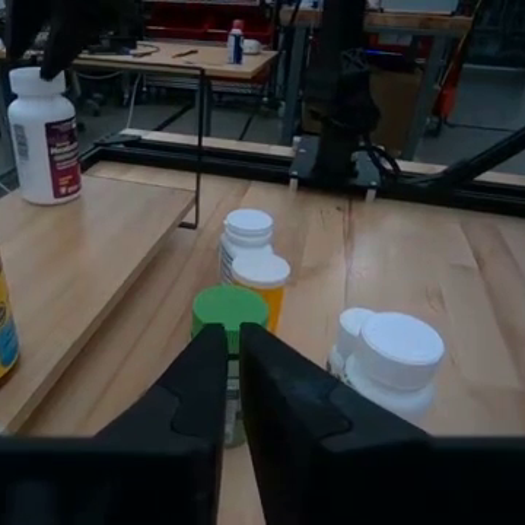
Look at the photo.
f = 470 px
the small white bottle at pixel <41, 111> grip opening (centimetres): 6.4
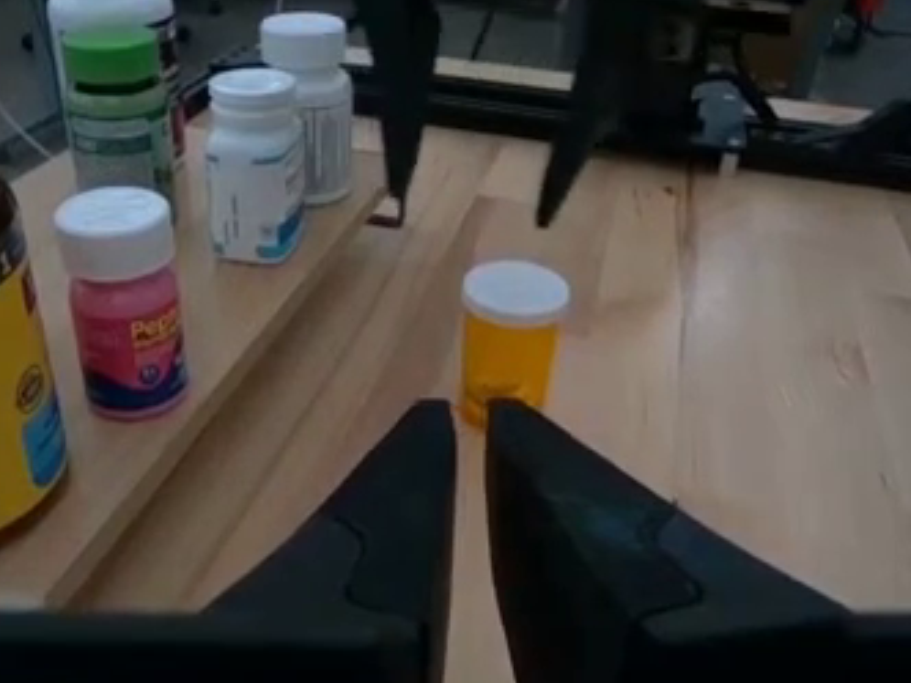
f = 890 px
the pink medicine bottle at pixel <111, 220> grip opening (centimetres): 3.6
